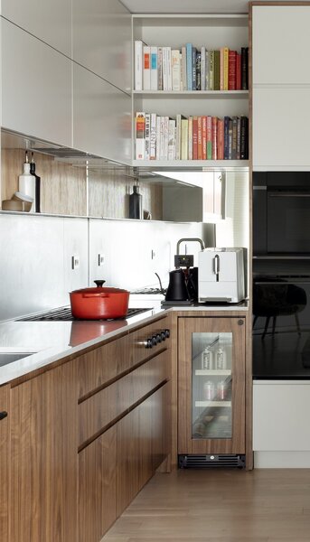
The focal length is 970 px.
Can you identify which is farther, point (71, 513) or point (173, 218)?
point (173, 218)

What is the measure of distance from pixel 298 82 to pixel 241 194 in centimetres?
88

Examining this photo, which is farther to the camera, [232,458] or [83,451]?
[232,458]

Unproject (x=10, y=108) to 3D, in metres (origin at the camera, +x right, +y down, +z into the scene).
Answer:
(-0.49, -0.55, 3.30)

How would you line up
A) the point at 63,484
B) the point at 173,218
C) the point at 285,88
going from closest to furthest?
the point at 63,484
the point at 285,88
the point at 173,218

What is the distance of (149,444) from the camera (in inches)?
182

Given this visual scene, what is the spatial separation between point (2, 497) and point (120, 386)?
4.85 ft

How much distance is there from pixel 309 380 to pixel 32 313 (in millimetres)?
1647

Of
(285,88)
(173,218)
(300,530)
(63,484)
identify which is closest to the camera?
(63,484)

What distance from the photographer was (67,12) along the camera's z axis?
4062 mm

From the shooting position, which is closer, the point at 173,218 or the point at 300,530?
the point at 300,530

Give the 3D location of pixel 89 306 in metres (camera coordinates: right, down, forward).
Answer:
(-0.29, 0.16, 4.29)

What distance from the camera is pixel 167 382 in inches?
204

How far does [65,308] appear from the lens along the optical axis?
16.3 ft

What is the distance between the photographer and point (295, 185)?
5.29 metres

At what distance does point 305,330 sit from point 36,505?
108 inches

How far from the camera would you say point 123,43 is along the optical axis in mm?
5199

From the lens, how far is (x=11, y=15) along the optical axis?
3324 millimetres

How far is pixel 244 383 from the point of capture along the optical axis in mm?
5301

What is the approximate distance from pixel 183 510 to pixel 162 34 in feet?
9.29

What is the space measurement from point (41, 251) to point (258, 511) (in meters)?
1.59

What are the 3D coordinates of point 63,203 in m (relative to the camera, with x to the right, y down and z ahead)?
(-0.46, -0.34, 4.90)

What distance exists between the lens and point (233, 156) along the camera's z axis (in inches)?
215
